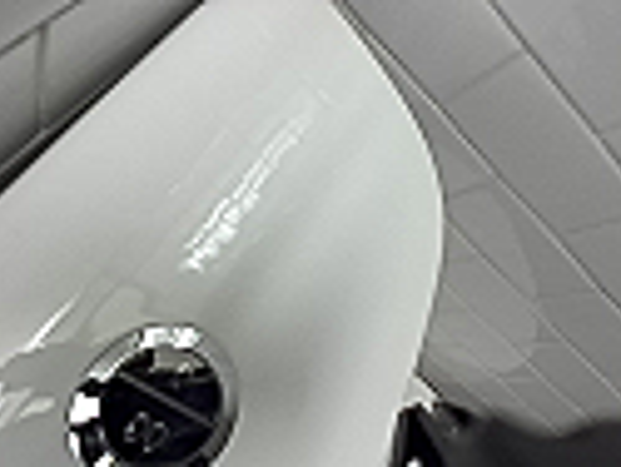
What is the true 3D distance from the spot at pixel (310,375) to the spot at pixel (529,370), in meters?
Answer: 0.434 metres
Who is nearer to the camera, the spot at pixel (375,211) or the spot at pixel (255,360)?
Answer: The spot at pixel (255,360)
Estimate how far from the lens the spot at pixel (47,231) is. In meters, please.
Answer: 0.170 metres
Can you tell me whether the spot at pixel (146,305) or the spot at pixel (529,370) is closer to the camera?
Answer: The spot at pixel (146,305)
What is the depth value of the spot at pixel (310,375), in meters?
Answer: 0.207 metres
Looking at this photo, what's the depth of the spot at pixel (543,389), in meters?
Answer: 0.542 metres
